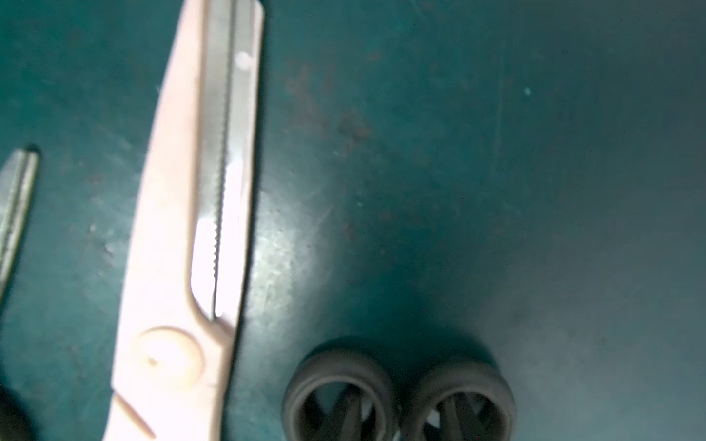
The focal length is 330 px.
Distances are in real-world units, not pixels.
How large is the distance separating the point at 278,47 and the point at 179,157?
0.032 metres

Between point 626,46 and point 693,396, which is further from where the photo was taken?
point 693,396

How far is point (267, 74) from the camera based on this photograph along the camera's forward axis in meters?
0.078

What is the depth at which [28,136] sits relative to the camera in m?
0.083

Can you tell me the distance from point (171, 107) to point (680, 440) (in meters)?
0.177

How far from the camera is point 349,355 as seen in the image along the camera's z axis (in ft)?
0.297

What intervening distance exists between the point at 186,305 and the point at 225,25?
0.062 meters

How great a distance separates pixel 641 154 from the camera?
3.07 inches

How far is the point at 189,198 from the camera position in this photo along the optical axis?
81 millimetres

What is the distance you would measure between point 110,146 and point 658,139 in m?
0.134

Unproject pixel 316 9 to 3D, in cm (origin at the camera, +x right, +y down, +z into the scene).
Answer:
(-0.8, -4.3, 7.4)

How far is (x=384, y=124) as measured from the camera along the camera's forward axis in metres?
0.079

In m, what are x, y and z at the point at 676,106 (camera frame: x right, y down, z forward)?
(0.081, -0.026, 0.075)

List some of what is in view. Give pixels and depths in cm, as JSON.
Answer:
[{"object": "slim dark-handled scissors", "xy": [339, 357], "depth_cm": 9.0}, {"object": "pink shears", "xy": [178, 223], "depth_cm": 8.2}]

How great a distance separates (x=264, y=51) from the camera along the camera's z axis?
0.077m

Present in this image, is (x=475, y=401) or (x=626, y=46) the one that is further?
(x=475, y=401)

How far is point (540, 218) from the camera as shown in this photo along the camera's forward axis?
83 millimetres
